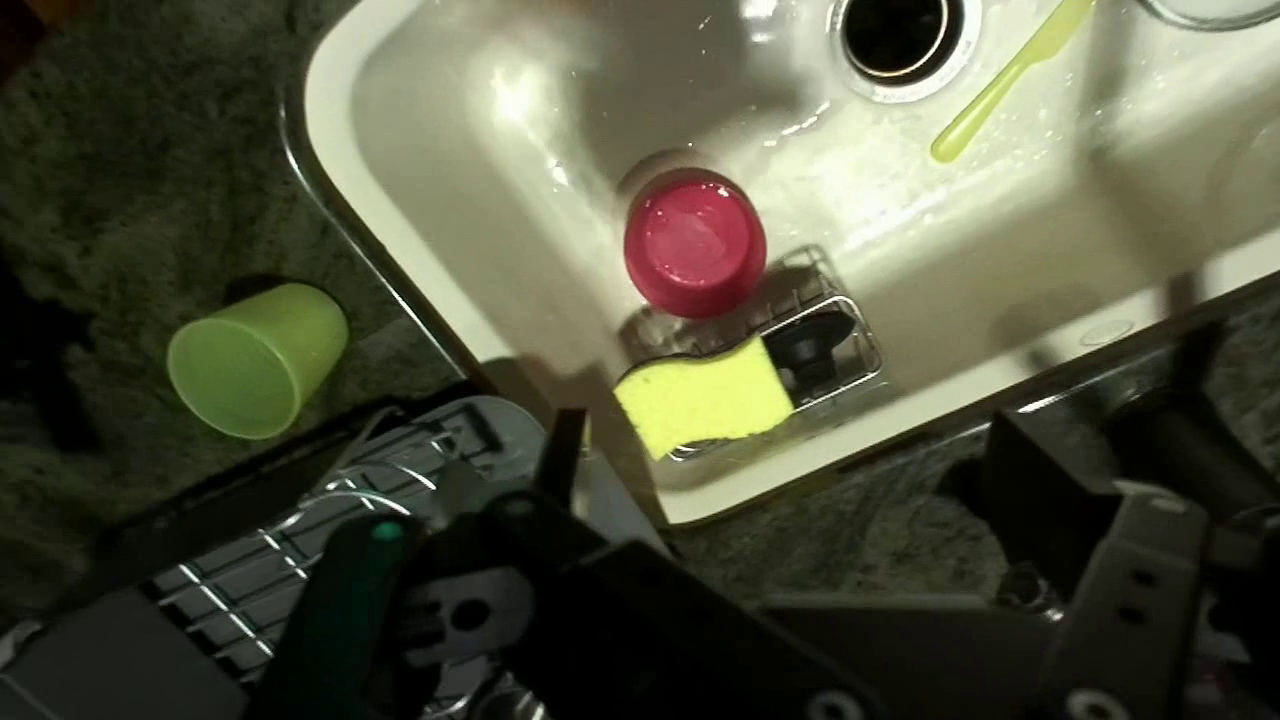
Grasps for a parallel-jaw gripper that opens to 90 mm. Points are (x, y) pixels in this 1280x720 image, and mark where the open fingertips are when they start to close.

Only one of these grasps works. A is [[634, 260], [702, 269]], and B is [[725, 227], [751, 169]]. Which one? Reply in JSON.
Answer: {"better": "B", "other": "too_narrow"}

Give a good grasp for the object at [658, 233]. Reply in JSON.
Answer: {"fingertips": [[613, 231], [681, 240]]}

